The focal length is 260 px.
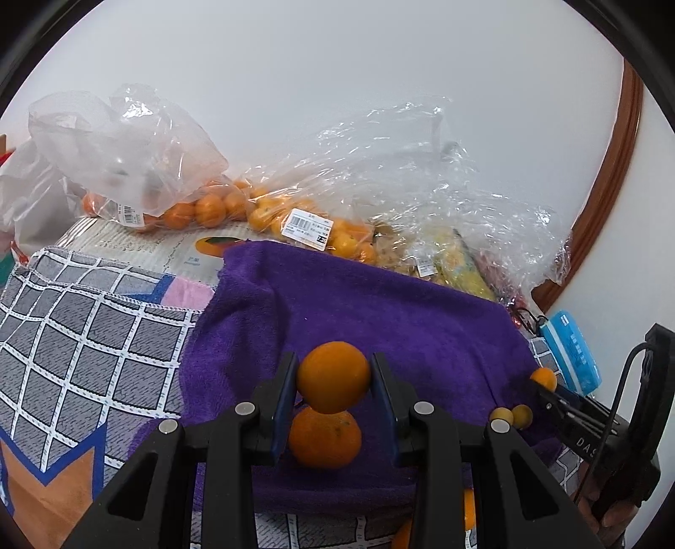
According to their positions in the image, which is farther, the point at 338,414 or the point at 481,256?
the point at 481,256

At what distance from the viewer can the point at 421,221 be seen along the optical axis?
1.080ft

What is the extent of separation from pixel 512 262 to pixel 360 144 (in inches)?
10.98

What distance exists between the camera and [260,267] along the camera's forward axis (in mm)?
212

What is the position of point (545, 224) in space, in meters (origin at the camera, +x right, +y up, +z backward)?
(0.271, 0.089, -0.240)

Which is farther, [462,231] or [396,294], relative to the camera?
[462,231]

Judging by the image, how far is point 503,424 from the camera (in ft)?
0.200

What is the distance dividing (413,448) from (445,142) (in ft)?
1.356

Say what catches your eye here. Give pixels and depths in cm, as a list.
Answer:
- round mandarin (333, 377): 9.8 cm
- purple towel (380, 321): 25.5 cm

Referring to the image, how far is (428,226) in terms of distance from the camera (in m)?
0.328

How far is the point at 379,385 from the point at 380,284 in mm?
184

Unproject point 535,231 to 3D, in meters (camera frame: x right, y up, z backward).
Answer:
(0.266, 0.082, -0.255)

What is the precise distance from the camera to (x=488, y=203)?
29.5 centimetres

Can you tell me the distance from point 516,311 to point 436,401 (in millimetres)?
269

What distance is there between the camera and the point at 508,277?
334 millimetres

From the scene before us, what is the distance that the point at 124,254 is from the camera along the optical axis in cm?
20.1

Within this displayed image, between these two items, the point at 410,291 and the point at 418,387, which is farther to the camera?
the point at 410,291

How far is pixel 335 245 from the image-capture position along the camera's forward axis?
29.7 cm
